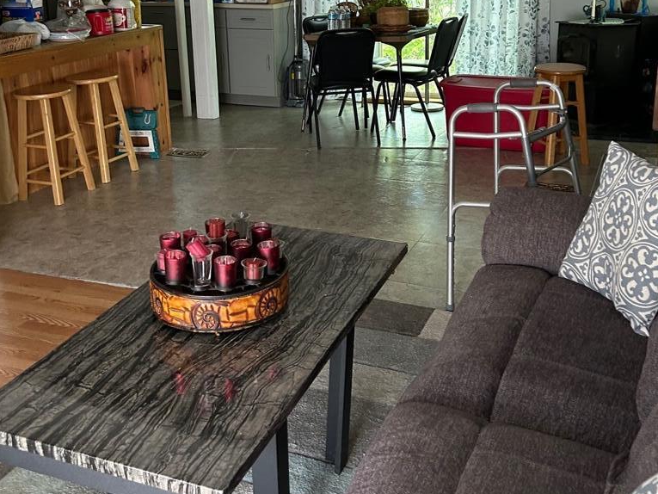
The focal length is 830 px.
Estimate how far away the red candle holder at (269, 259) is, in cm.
242.1
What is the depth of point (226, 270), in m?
2.104
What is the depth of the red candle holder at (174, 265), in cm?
236.4
